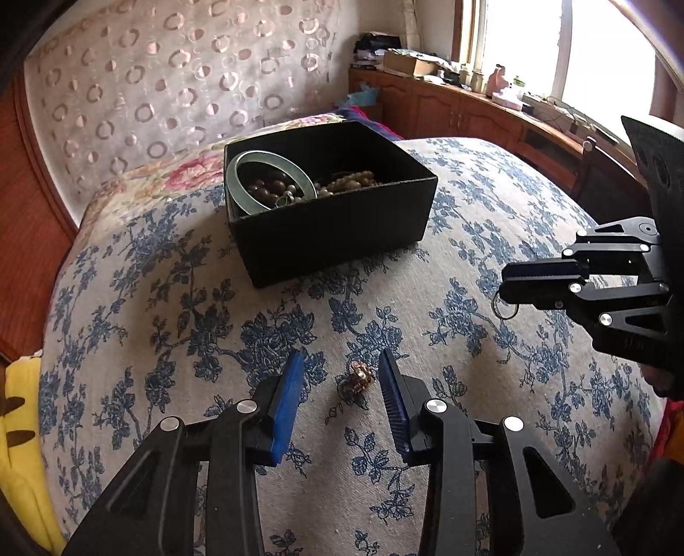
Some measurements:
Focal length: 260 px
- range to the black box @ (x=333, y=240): 15 centimeters
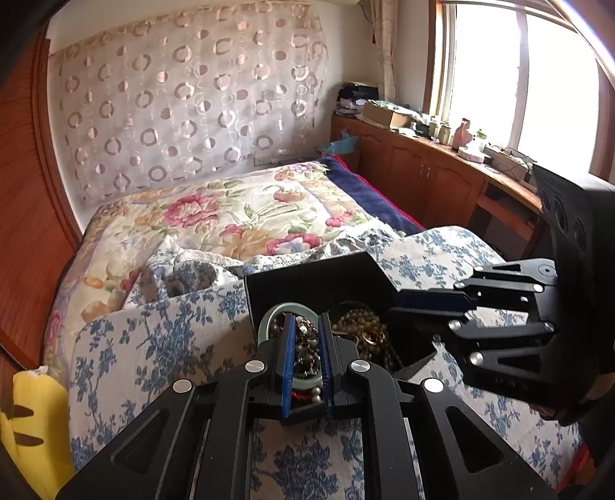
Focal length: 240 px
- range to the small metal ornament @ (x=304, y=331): 19 centimeters
